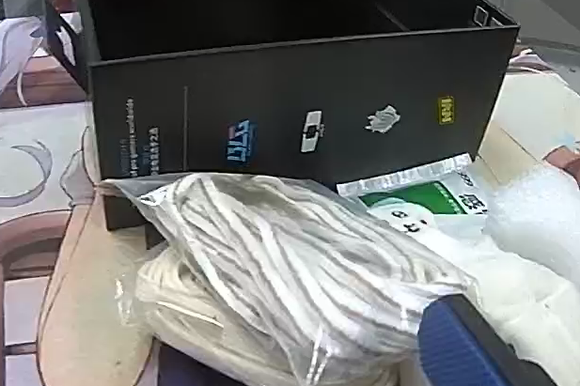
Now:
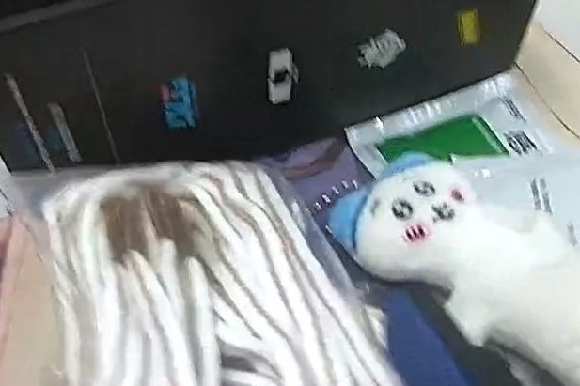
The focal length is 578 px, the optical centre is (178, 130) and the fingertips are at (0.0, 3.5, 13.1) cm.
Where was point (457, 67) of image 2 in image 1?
[429, 145]
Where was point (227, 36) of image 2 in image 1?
[281, 93]
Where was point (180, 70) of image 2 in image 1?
[245, 115]
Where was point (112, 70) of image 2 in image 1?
[200, 107]
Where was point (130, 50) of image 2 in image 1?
[216, 93]
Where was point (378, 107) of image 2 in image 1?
[365, 171]
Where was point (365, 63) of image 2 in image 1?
[370, 129]
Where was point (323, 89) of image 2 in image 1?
[333, 150]
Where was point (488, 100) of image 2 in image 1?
[448, 172]
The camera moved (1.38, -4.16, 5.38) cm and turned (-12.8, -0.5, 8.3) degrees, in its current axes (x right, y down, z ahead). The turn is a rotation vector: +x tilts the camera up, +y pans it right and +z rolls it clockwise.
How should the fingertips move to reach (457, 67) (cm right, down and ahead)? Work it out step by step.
Match in image 1: (429, 145)
Lens distortion: large, but it has little effect on this depth
Without the rotation = (429, 145) rotated by (12.8, 0.5, -8.3) degrees = (432, -24)
Parallax in y = -24 − 67 = -91 px
Pixels from centre = -24 − 130 = -154 px
Depth = (focal length × move down − pixels from centre × move ahead) / parallax = (578 × (-4.16) − (-154) × 5.38) / (-91) = (-2404.48 − (-828.52)) / (-91) = -1575.96 / (-91) = 17.3 cm
Right of the camera ≈ 9.1 cm
Down from the camera ≈ -2.1 cm
From the fingertips = (right, down, depth) − fingertips = (9.1, -2.1, 17.3) − (0.0, 3.5, 13.1) = (9.1, -5.6, 4.2) cm
Between the fingers? no
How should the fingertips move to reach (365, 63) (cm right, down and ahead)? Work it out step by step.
Match in image 1: (370, 129)
Lens distortion: small
Without the rotation = (370, 129) rotated by (12.8, 0.5, -8.3) degrees = (370, -32)
Parallax in y = -32 − 63 = -95 px
Pixels from centre = -32 − 130 = -162 px
Depth = (focal length × move down − pixels from centre × move ahead) / parallax = (578 × (-4.16) − (-162) × 5.38) / (-95) = (-2404.48 − (-871.56)) / (-95) = -1532.92 / (-95) = 16.1 cm
Right of the camera ≈ 5.4 cm
Down from the camera ≈ -2.0 cm
From the fingertips = (right, down, depth) − fingertips = (5.4, -2.0, 16.1) − (0.0, 3.5, 13.1) = (5.4, -5.5, 3.0) cm
Between the fingers? no
